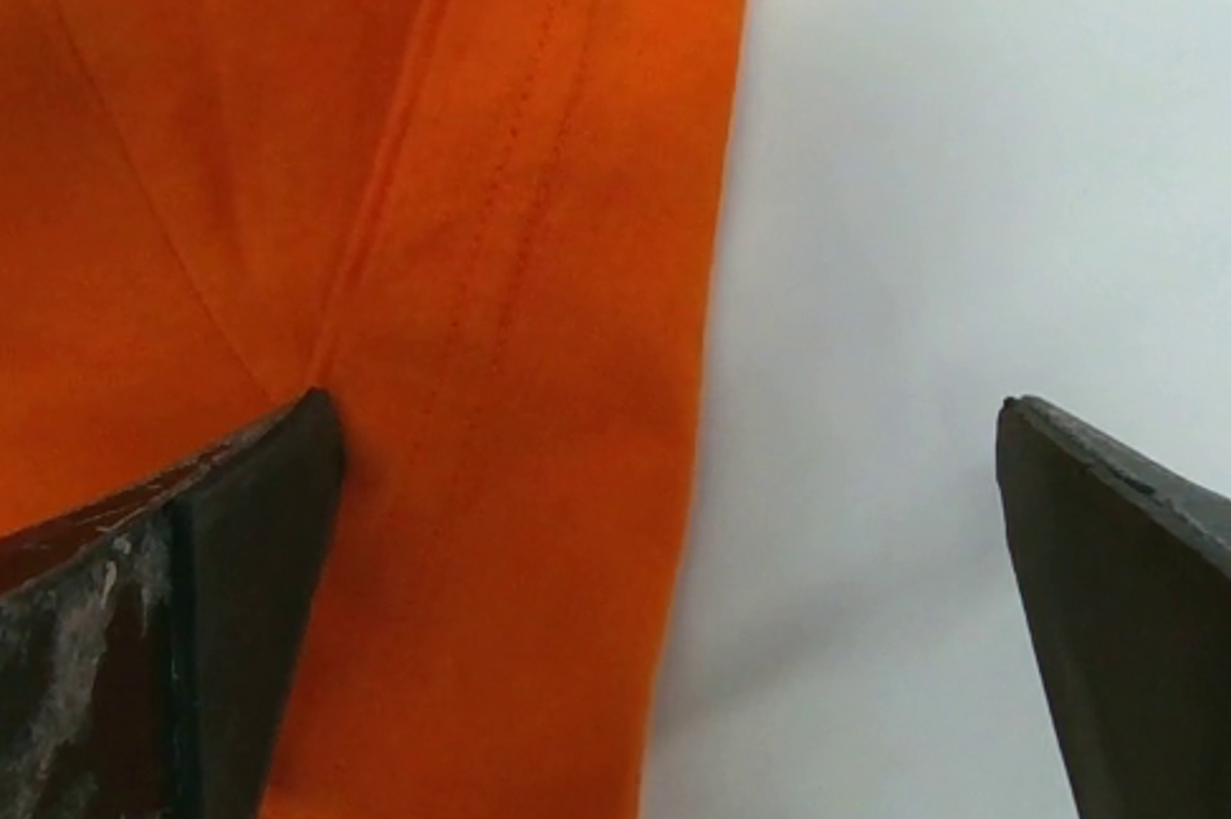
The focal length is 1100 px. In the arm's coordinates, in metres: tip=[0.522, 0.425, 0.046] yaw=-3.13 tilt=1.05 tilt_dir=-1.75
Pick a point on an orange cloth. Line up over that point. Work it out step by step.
Orange cloth: at (185, 24)
Spot straight below the gripper: (641, 424)
Offset right in the image ≈ -0.065 m
Offset up in the image ≈ 0.054 m
Image right, in the arm's axes = (cos(yaw), sin(yaw)) = (cos(-3.13), sin(-3.13)) = (-1.000, -0.012)
Image up, in the arm's axes = (-sin(yaw), cos(yaw)) = (0.012, -1.000)
Move = offset right · image right + offset up · image up = -0.065 · (-1.000, -0.012) + 0.054 · (0.012, -1.000) = (0.066, -0.053) m
Target = tip + move = (0.522, 0.425) + (0.066, -0.053) = (0.588, 0.372) m
Distance to move = √(0.066² + (-0.053)²) = 0.085 m
Lined up to begin with (within 0.02 m)? 0.085 ≥ 0.02, so no
